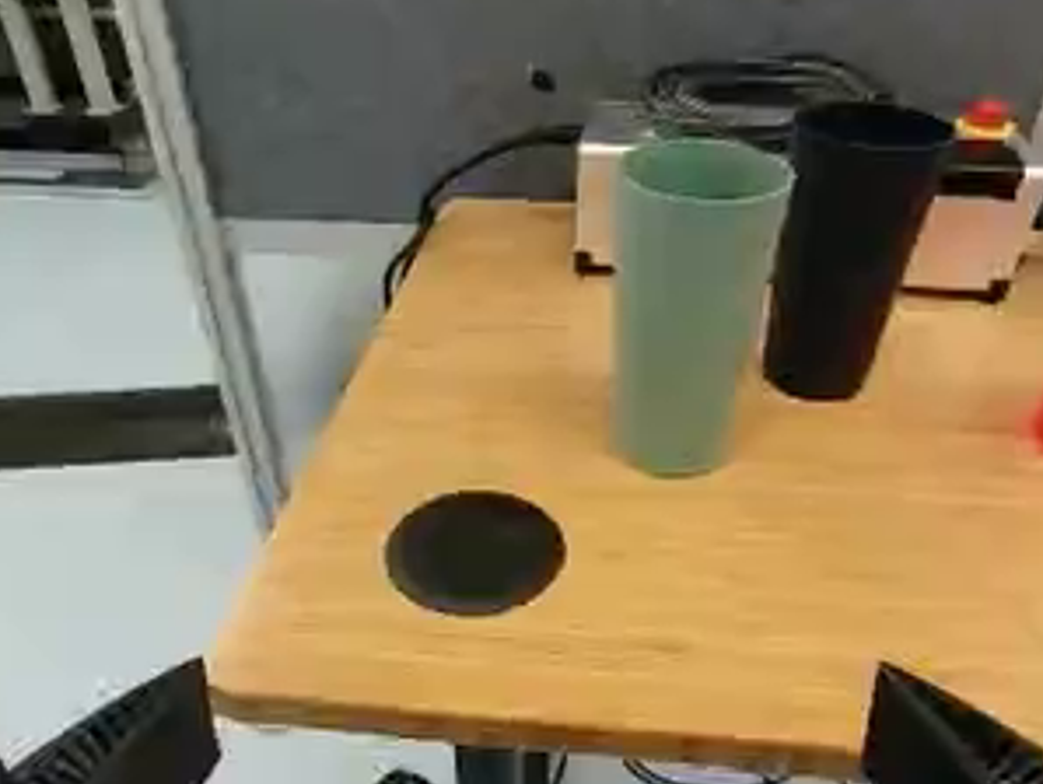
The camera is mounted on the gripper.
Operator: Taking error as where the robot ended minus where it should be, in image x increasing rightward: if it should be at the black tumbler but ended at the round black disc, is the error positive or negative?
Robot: negative
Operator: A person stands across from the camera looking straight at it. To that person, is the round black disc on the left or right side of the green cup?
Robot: right
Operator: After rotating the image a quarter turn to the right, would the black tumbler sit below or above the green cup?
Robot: below
